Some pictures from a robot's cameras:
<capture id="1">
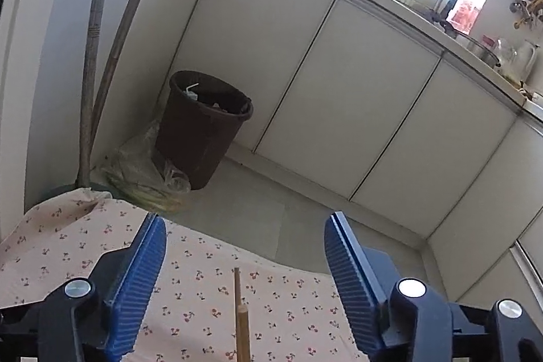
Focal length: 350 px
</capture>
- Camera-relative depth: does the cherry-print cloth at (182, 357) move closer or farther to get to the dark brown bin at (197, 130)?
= farther
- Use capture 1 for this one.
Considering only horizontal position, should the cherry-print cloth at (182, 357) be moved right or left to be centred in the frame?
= right
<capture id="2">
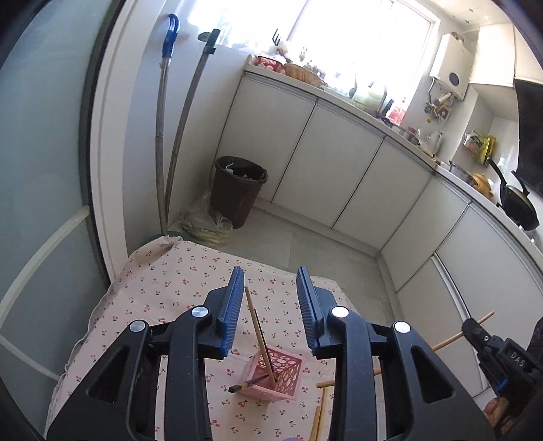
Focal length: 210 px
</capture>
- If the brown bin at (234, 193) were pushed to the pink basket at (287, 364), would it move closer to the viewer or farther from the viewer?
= closer
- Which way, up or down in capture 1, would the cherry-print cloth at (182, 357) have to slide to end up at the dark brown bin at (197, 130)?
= up
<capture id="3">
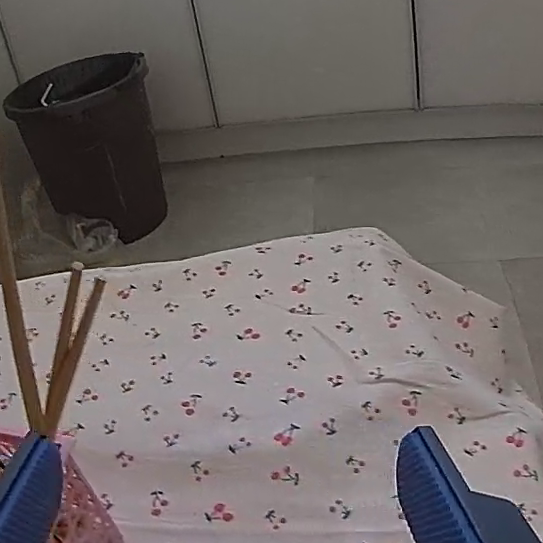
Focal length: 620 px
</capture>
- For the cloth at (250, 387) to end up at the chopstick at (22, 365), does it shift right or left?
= left
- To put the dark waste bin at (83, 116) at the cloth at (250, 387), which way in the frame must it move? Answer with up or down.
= down
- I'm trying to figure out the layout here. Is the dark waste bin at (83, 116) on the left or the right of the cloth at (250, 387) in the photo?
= left
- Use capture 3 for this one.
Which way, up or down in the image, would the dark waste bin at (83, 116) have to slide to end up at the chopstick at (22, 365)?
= down
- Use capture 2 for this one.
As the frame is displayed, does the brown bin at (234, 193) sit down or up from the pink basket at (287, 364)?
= up
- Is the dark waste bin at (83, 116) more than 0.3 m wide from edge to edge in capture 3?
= No
